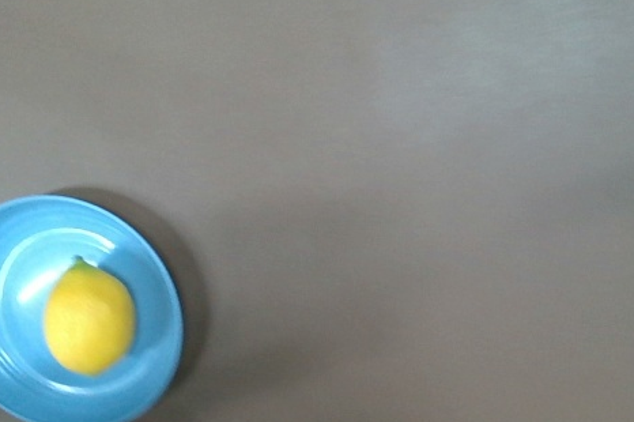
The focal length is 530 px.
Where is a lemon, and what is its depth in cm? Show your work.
Location: (89, 323)
Opposite edges: (66, 366), (112, 277)
Size in the image = √((112 - 66)² + (366 - 277)²) = 100 px
Actual size ≈ 7.3 cm
Depth = focal length × actual size / size in the image = 530 × 7.3 / 100 = 38.7 cm
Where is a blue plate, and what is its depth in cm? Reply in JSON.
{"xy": [7, 262], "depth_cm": 41.8}
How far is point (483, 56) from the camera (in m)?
0.375
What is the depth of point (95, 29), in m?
0.385
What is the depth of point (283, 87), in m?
0.388
